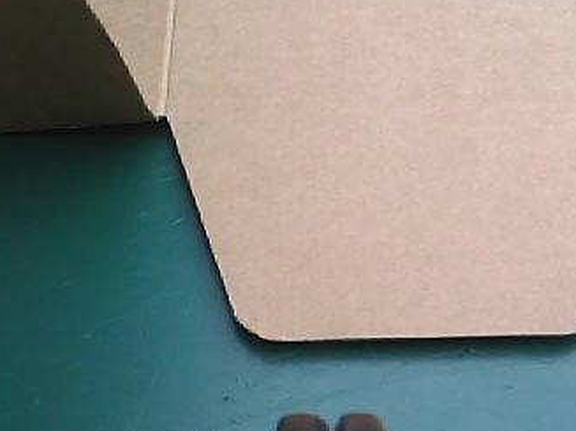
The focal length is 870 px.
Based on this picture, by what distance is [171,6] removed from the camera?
370 millimetres

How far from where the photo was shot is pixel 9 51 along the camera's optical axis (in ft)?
0.950

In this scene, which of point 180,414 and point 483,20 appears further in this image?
point 483,20

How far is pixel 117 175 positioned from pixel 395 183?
102 millimetres

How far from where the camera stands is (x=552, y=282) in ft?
0.956

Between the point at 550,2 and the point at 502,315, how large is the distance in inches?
6.21

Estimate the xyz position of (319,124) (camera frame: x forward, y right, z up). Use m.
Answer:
(0.333, 0.012, 0.035)

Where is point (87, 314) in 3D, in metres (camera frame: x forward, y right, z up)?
(0.289, -0.066, -0.033)

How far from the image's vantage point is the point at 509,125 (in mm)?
333

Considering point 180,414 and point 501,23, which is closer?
point 180,414

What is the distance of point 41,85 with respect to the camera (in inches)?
12.09

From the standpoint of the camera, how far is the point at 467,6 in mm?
371

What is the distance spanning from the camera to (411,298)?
0.288m

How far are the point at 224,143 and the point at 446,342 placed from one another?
11.2 centimetres

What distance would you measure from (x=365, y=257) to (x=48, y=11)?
128 millimetres

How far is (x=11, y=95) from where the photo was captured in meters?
0.312

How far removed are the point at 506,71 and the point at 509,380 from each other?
0.135m

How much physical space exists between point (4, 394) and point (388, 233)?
13.7 cm

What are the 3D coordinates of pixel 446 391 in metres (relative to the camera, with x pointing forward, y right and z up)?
(0.271, 0.050, -0.056)

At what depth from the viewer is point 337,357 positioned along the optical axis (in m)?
0.279
